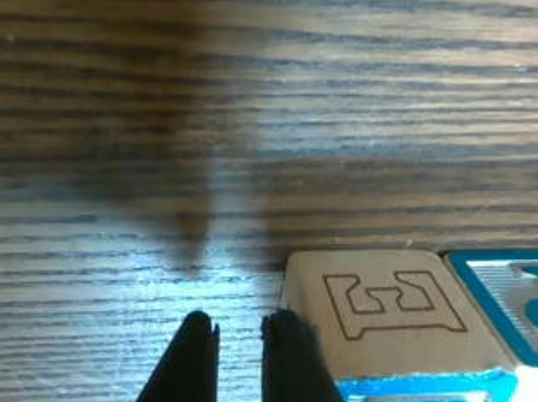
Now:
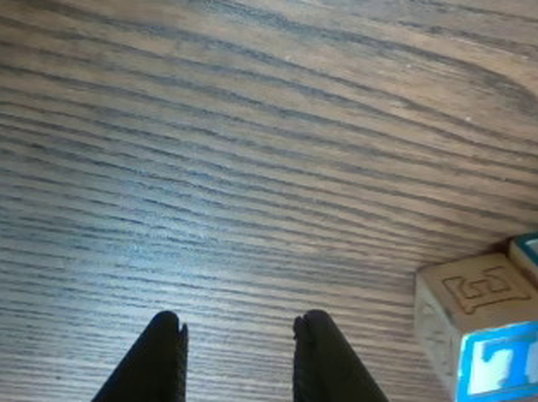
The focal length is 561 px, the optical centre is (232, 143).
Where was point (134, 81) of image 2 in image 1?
out of view
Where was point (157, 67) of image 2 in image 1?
out of view
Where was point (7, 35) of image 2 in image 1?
out of view
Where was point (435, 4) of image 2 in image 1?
out of view
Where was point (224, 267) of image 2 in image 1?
out of view
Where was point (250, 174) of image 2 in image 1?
out of view
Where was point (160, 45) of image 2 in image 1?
out of view
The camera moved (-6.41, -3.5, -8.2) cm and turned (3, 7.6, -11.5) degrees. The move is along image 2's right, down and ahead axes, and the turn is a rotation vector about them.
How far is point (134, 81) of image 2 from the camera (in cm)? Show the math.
Same point in image 1: out of view, so can't triangulate
Estimated depth ≈ 13.9 cm
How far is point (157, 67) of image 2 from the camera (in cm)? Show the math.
Same point in image 1: out of view, so can't triangulate
Estimated depth ≈ 13.9 cm
